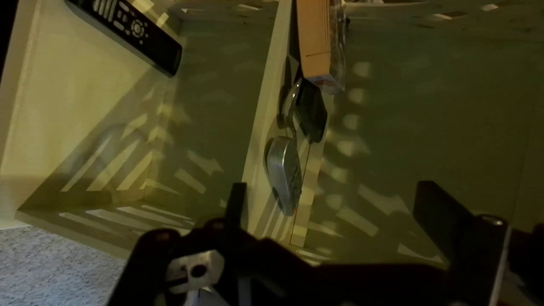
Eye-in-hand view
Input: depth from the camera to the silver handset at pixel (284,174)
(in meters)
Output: about 0.322 m
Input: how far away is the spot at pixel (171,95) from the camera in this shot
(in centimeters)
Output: about 61.6 cm
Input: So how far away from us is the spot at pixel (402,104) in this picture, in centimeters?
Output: about 47.9 cm
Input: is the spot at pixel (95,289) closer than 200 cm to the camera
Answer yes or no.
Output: yes
